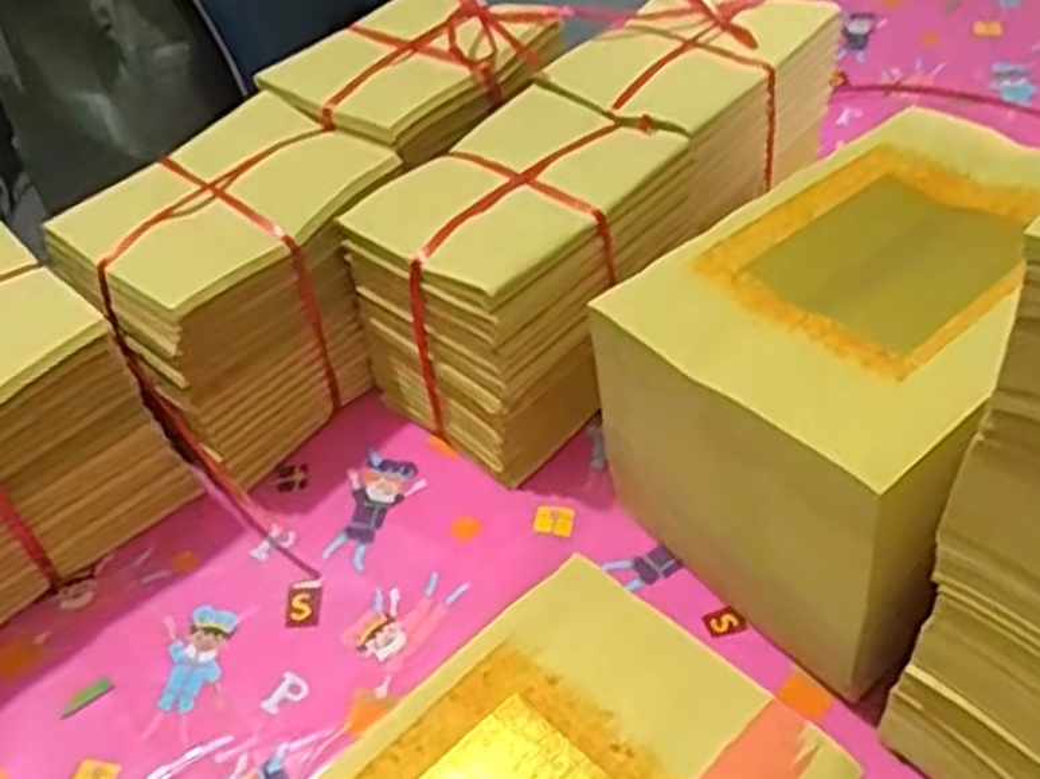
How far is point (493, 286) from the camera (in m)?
0.55
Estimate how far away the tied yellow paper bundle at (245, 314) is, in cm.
62.0
